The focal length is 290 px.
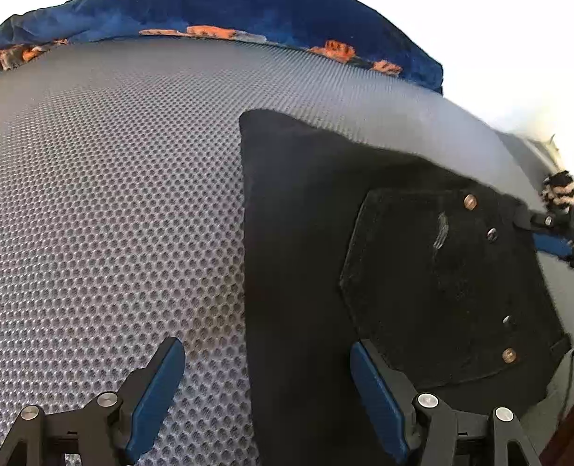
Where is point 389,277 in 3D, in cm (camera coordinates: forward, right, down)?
(13.2, 4.9, 2.0)

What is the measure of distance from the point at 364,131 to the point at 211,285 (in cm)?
23.2

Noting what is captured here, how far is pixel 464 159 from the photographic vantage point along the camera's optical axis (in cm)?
35.7

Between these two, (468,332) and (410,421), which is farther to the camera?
(468,332)

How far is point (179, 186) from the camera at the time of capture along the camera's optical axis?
17.9 cm

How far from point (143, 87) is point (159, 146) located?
105 millimetres

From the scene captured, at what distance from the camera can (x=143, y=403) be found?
0.068m

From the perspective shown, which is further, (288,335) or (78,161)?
(78,161)

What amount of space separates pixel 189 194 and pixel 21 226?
12.1 cm

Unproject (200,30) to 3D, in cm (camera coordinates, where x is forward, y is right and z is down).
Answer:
(32.3, -11.2, -29.2)

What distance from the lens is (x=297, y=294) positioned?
120mm

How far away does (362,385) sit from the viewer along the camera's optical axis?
0.089 m

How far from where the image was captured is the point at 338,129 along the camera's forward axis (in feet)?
0.901

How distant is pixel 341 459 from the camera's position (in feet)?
0.285

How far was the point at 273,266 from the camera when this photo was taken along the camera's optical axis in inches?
4.96

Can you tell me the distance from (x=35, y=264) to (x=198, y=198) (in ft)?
0.369

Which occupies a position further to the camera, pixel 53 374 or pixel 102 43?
pixel 102 43
